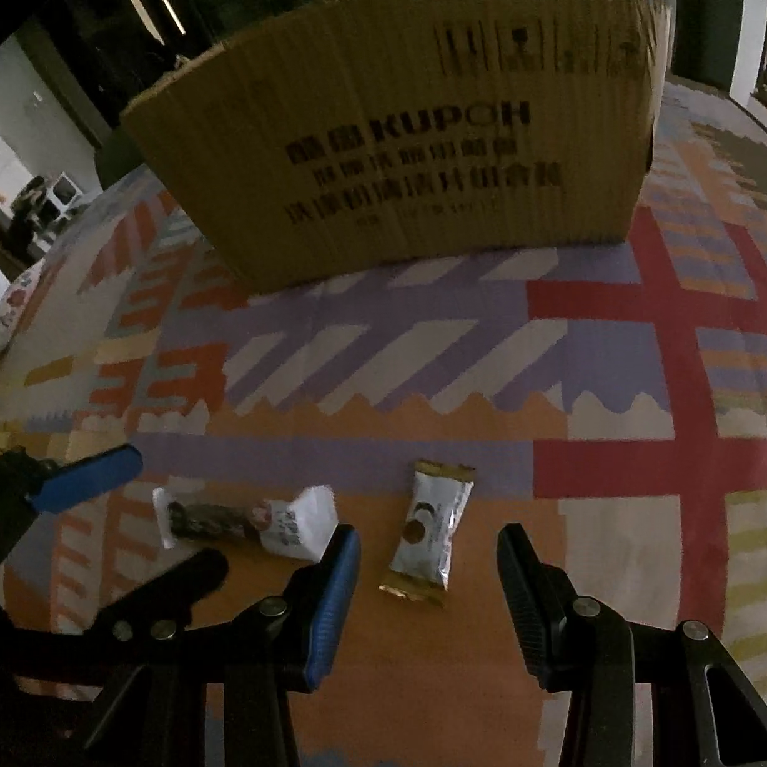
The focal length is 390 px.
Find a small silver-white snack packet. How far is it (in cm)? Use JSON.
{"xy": [430, 531], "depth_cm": 14.7}
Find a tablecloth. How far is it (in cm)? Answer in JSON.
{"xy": [704, 375], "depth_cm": 15.5}
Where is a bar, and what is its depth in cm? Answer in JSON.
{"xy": [217, 522], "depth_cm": 15.8}
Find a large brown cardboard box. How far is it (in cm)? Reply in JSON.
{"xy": [411, 157], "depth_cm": 13.6}
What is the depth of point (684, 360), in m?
0.159
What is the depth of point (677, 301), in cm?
17.0
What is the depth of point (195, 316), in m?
0.233
